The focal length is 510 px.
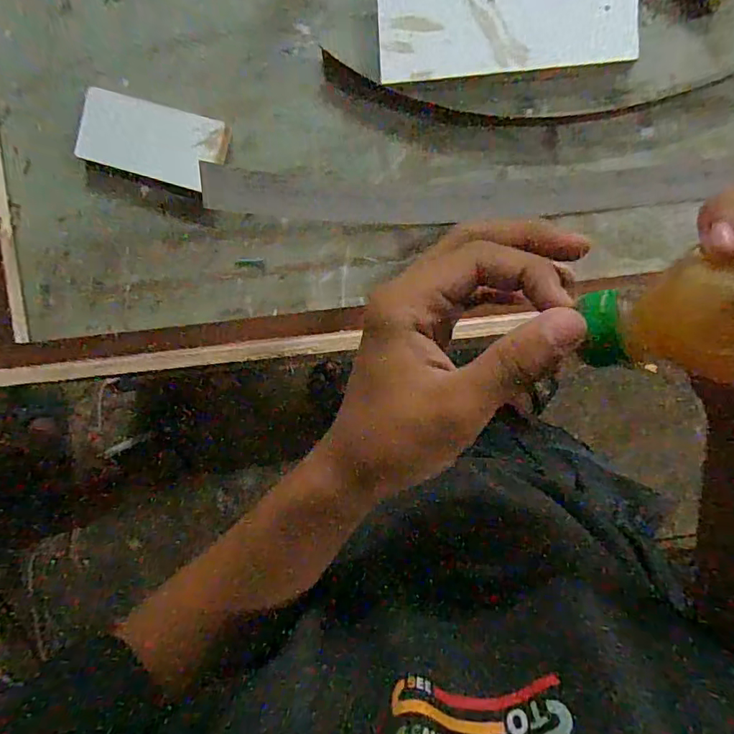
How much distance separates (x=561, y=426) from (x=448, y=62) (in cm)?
38.8

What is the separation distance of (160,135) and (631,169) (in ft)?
1.494

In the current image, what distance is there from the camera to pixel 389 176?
493 millimetres

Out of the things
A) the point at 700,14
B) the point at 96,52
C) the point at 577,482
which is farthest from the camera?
the point at 96,52

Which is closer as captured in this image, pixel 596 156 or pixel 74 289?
pixel 596 156

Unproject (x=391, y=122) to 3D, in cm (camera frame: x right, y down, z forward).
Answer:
(2.4, -23.5, 48.9)

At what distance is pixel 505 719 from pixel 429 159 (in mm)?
442

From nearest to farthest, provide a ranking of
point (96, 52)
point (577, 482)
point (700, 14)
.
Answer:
1. point (577, 482)
2. point (700, 14)
3. point (96, 52)

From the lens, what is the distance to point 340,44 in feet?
1.626

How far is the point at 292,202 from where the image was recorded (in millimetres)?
505

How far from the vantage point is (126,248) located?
1.791 feet

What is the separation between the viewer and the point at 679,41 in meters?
0.465

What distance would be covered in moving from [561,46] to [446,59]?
0.102m

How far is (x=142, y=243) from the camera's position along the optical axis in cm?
54.2

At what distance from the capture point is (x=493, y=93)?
0.474 m

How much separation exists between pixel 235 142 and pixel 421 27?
20.7 centimetres

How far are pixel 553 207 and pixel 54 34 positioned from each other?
53.6 centimetres

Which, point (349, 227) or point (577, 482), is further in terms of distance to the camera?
point (349, 227)

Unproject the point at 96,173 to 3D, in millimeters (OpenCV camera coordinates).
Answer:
(-281, -201, 530)

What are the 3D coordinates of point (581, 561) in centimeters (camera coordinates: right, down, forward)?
(10.5, 9.5, 25.0)

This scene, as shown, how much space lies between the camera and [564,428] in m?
0.249

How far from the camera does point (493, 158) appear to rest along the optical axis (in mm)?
482
